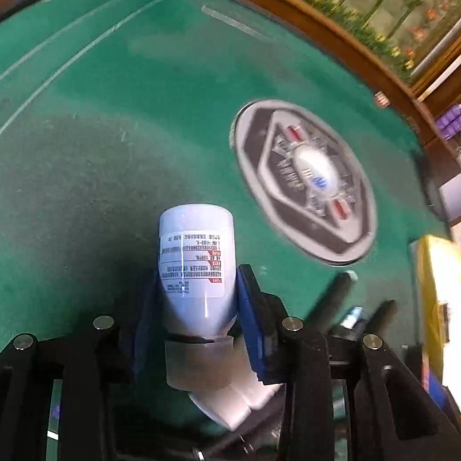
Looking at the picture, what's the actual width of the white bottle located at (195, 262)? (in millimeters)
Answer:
It measures about 28mm.
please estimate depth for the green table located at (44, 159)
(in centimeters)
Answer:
The depth is 15.7cm.
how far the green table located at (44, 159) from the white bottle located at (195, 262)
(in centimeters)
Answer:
Just about 12.2cm.
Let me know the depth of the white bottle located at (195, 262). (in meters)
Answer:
Depth: 0.105m.
